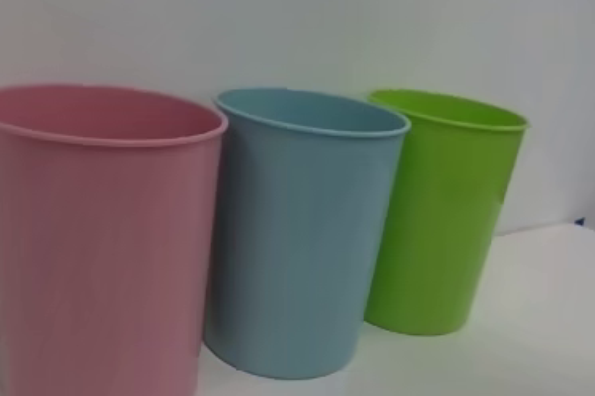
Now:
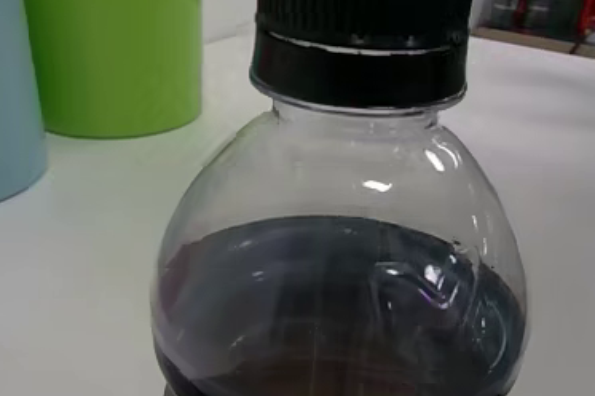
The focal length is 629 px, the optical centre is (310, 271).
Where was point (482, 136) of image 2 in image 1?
out of view
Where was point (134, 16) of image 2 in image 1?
[444, 257]
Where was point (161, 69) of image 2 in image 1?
[450, 293]
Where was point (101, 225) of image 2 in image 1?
out of view
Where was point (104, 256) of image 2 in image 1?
out of view
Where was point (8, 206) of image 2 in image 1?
[331, 380]
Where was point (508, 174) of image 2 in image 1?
out of view
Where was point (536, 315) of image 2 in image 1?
out of view
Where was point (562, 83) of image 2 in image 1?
out of view
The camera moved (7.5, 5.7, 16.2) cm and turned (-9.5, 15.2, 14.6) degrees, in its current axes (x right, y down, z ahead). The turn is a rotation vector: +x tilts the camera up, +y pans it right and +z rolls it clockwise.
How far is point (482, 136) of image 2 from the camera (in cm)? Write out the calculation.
Same point in image 1: out of view, so can't triangulate
Depth by eye ≈ 53.4 cm
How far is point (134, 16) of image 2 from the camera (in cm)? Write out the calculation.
Same point in image 1: (444, 257)
Lens distortion: small
With the camera's turn undone = (444, 257) rotated by (9.5, -15.2, -14.6) degrees = (256, 141)
Disparity in y = 141 - 16 = 125 px
Pixels from centre = 141 - 271 = -130 px
Depth = (focal length · move down - pixels from centre · move ahead) / disparity = (629 · 5.7 - (-130) · 16.2) / 125 = (3585.3 - (-2106)) / 125 = 5691.3 / 125 = 45.5 cm
